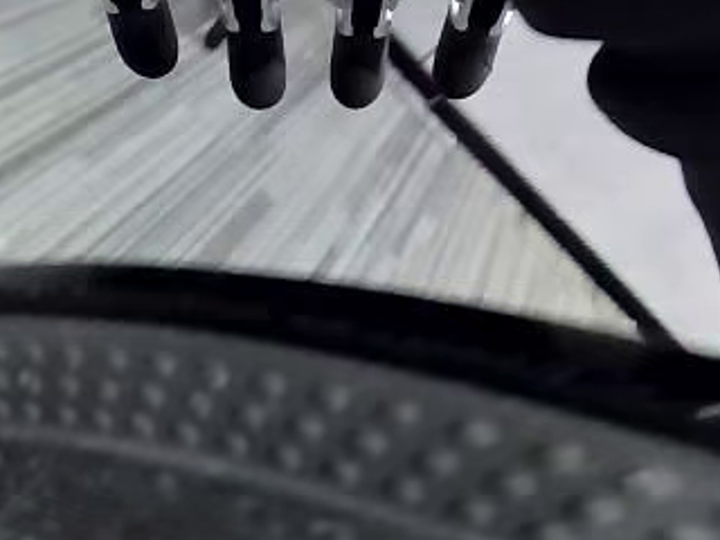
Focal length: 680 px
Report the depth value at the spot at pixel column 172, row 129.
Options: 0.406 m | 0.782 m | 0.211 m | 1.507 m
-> 0.782 m
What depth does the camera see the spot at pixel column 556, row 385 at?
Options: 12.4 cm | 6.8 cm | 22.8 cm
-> 6.8 cm
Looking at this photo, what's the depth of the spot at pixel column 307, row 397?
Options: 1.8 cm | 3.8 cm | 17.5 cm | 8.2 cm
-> 8.2 cm
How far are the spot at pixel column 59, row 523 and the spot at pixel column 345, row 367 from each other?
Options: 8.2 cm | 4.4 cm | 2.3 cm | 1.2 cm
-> 8.2 cm
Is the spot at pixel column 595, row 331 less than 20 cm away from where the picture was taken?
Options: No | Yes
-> Yes
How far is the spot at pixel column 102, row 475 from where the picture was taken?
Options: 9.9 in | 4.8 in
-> 4.8 in
